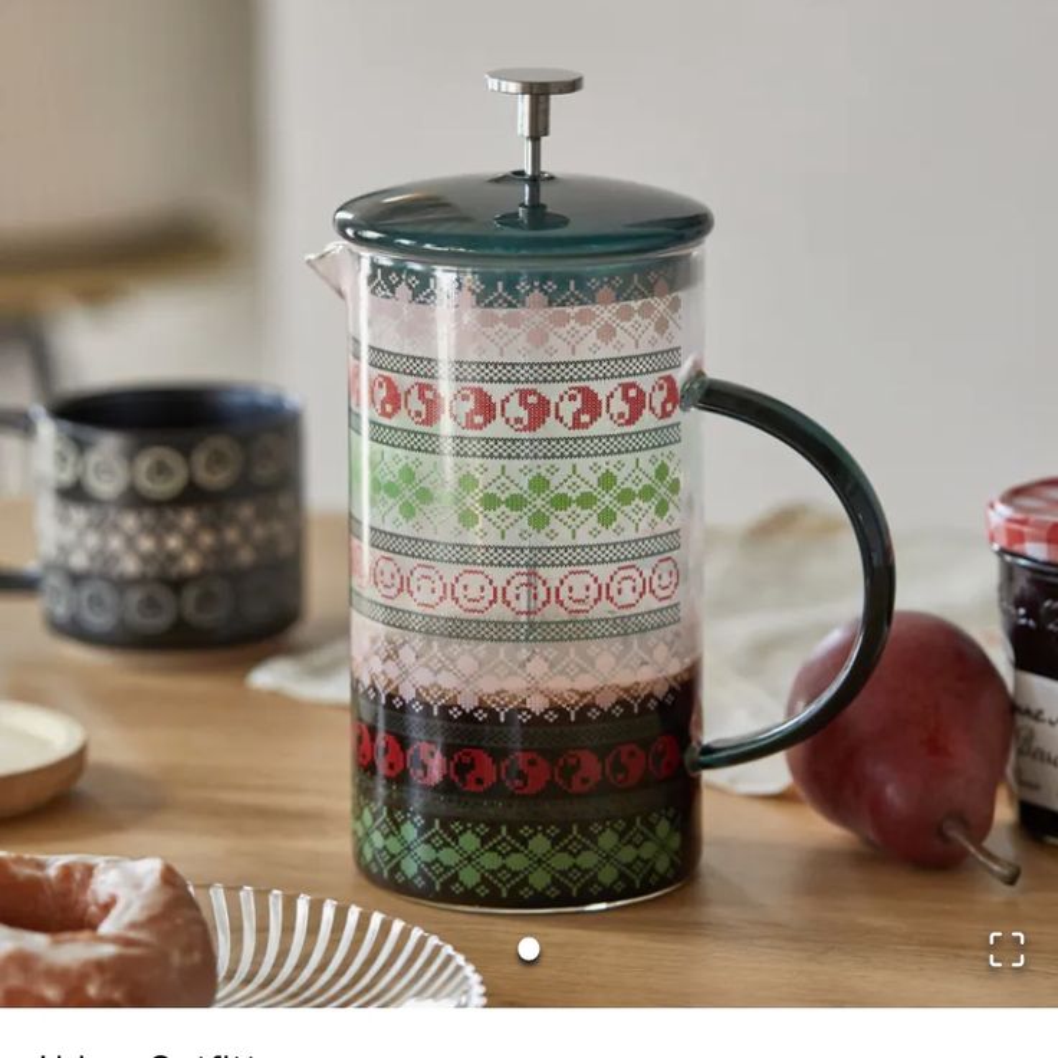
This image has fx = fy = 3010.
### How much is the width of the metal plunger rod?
2.4 centimeters.

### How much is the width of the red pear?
6.3 centimeters.

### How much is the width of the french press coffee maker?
14.0 centimeters.

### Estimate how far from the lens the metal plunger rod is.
79.4 centimeters.

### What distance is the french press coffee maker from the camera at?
78.3 centimeters.

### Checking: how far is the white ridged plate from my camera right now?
77.1 centimeters.

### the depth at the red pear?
83.3 centimeters.

